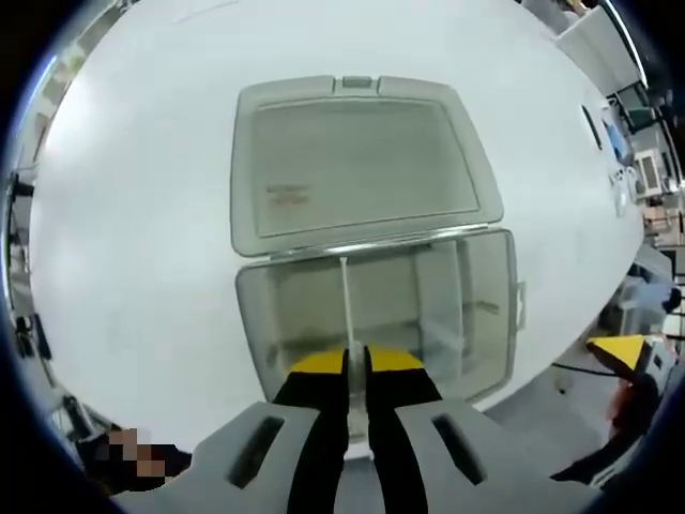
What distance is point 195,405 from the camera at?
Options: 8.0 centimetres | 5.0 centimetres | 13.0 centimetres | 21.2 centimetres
13.0 centimetres
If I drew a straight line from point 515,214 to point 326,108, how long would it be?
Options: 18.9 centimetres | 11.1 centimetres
18.9 centimetres
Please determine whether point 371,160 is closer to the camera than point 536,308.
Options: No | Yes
Yes
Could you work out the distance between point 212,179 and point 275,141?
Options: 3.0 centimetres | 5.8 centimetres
5.8 centimetres
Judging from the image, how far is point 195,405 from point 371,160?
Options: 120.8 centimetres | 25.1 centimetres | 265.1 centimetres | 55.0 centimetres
25.1 centimetres
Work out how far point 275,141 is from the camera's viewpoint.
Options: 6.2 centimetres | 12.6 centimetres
12.6 centimetres
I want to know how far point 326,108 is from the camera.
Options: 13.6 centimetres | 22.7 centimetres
13.6 centimetres
